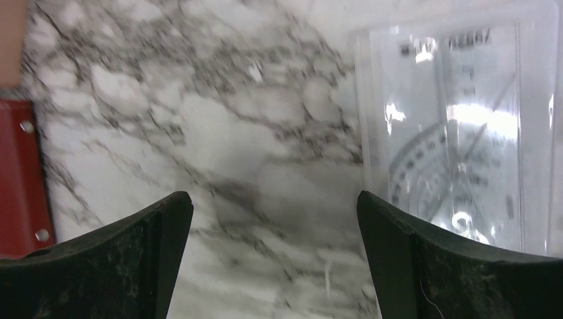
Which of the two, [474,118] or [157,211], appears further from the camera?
[474,118]

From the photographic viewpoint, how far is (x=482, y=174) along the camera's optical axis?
0.138 m

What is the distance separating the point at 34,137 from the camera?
179 mm

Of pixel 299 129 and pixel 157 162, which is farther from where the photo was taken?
pixel 157 162

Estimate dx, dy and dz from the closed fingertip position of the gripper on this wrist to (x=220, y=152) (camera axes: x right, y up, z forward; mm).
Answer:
(-30, 24, 13)

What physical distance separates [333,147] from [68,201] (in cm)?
18.1

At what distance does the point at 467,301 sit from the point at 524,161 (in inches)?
4.24

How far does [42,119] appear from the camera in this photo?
18.2 cm

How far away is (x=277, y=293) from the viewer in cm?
17.8

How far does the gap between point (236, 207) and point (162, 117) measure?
67 mm

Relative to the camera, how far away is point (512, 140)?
13.2 cm

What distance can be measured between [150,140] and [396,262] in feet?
0.477

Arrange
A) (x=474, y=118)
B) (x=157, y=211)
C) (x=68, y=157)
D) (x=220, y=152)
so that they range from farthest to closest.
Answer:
(x=68, y=157) → (x=220, y=152) → (x=474, y=118) → (x=157, y=211)

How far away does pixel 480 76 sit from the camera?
12.8 cm

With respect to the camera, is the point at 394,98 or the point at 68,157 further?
the point at 68,157

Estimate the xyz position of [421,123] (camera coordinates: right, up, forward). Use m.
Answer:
(0.066, 0.018, 0.137)

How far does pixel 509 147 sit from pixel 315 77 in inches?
3.82

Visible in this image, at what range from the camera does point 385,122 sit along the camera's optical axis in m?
0.141

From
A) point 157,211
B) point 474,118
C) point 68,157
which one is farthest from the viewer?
point 68,157

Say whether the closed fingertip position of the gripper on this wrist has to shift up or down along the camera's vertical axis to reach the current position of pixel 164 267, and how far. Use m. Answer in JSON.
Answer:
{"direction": "down", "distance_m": 0.024}

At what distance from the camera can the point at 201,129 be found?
161 mm

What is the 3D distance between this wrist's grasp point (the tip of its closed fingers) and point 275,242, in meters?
0.035

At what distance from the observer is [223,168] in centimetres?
16.5

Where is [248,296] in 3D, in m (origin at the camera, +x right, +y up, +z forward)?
(-0.022, -0.086, 0.183)

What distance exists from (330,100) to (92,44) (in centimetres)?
13.9

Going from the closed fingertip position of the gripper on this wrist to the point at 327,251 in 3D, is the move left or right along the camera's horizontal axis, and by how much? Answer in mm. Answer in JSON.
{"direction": "right", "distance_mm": 31}

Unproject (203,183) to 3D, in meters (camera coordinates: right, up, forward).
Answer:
(-0.047, -0.013, 0.170)
